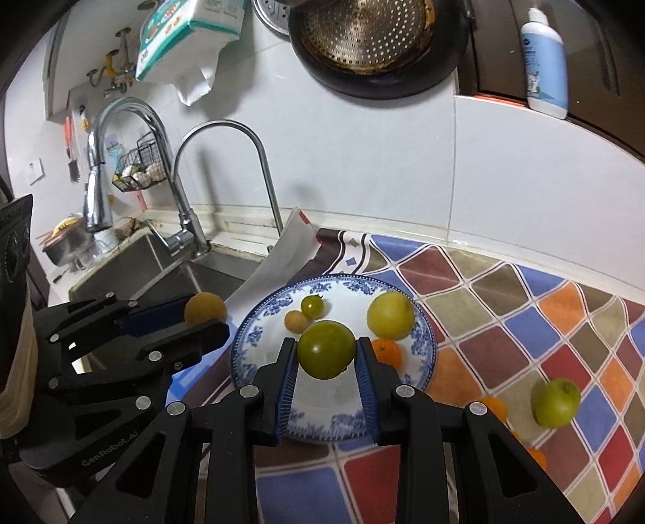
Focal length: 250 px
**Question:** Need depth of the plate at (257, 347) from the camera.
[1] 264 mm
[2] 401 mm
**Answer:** 1

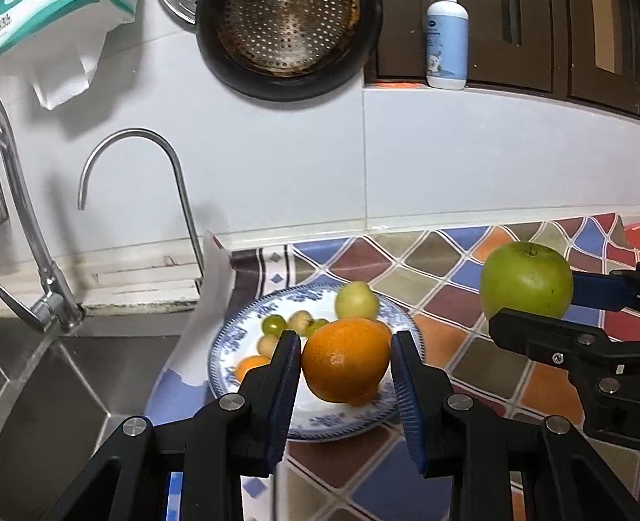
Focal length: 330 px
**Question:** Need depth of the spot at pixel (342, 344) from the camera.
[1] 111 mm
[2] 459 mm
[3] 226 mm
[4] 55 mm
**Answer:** 1

